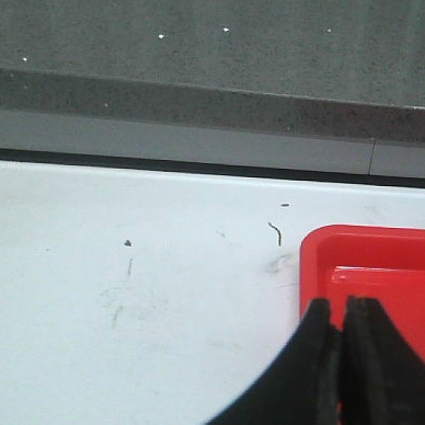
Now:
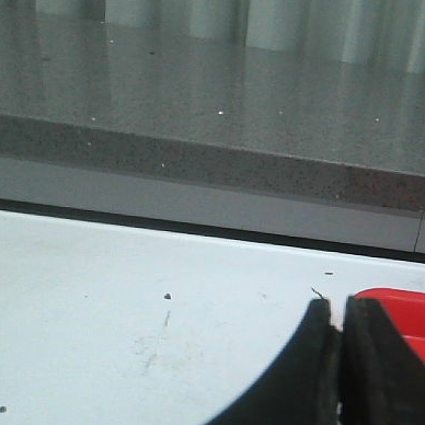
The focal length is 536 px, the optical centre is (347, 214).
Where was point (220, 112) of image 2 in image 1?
[161, 35]
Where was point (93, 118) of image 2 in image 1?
[25, 58]
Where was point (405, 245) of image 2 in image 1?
[357, 169]
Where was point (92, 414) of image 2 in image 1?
[69, 372]
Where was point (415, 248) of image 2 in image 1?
[367, 171]
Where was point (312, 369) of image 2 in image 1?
on the gripper
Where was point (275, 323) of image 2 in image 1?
[234, 264]
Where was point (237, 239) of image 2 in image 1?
[192, 173]
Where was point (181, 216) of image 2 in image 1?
[133, 153]
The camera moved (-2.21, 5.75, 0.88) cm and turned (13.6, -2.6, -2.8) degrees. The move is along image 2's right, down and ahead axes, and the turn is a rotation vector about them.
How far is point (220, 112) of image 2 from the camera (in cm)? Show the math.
Match in image 1: (161, 35)
Lens distortion: small
With the camera's turn undone = (161, 35) rotated by (-13.6, 2.6, 2.8) degrees = (202, 162)
Shift in y = 162 - 112 = 50 px
Pixels from centre = 162 - 214 = -52 px
Depth = (focal length * move down - pixels from centre * move ahead) / shift = (536 * 5.75 - (-52) * 0.88) / 50 = (3082 - (-45.76)) / 50 = 3127.76 / 50 = 62.6 cm
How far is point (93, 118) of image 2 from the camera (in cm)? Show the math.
Match in image 1: (25, 58)
Lens distortion: small
With the camera's turn undone = (25, 58) rotated by (-13.6, 2.6, 2.8) degrees = (74, 178)
Shift in y = 178 - 118 = 60 px
Pixels from centre = 178 - 214 = -36 px
Depth = (focal length * move down - pixels from centre * move ahead) / shift = (536 * 5.75 - (-36) * 0.88) / 60 = (3082 - (-31.68)) / 60 = 3113.68 / 60 = 51.9 cm
